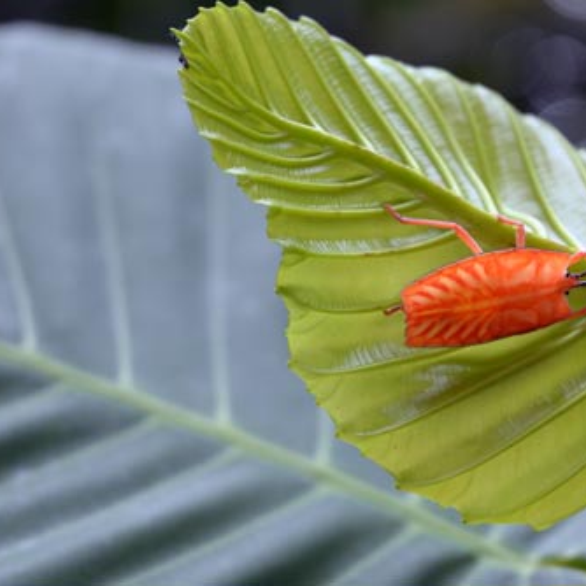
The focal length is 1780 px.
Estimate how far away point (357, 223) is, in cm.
19.2
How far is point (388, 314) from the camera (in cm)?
19.4
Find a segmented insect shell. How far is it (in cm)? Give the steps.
Location: (488, 297)
Edge pixels: (406, 316), (572, 278)
Size in pixels = √((572 − 406)² + (316 − 278)²) = 170 px
Actual size ≈ 1.9 cm
Distance = focal length × actual size / size in pixels = 1780 × 1.9 / 170 = 19.9 cm
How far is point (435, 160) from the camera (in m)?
0.20
